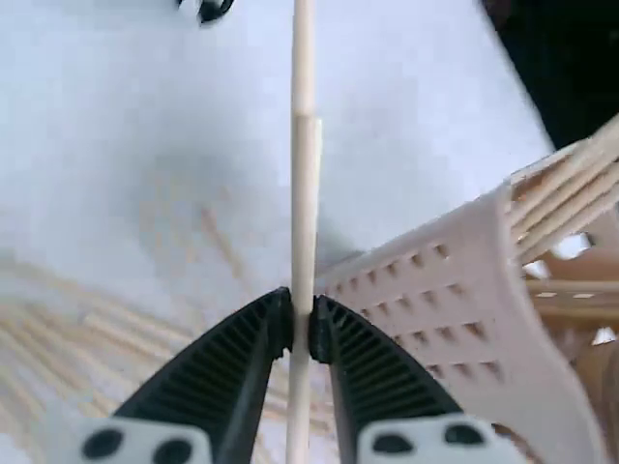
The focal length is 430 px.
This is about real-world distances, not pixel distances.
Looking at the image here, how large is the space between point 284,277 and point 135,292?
0.09 m

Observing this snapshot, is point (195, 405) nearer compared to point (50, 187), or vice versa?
point (195, 405)

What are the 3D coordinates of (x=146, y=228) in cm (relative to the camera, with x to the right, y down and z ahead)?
(-9.8, -0.2, 24.7)

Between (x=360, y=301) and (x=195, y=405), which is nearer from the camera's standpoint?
(x=195, y=405)

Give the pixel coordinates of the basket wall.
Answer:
(456, 291)

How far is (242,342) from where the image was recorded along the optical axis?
0.10 metres

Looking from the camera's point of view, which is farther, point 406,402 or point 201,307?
point 201,307

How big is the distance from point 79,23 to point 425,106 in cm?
24.8

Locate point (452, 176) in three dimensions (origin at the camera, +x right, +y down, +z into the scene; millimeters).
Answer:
(107, -45, 352)

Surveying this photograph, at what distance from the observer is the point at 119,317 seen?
23.2cm

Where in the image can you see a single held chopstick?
(303, 175)

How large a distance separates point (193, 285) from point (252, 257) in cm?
3.9

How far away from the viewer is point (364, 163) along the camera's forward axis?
318 millimetres

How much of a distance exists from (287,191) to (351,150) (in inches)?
2.44

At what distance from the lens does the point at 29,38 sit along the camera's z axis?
242 millimetres

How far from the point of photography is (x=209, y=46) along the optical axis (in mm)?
286

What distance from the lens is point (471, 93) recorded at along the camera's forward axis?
0.38 metres

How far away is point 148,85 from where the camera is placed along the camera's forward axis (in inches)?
10.41

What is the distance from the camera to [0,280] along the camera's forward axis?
8.41 inches
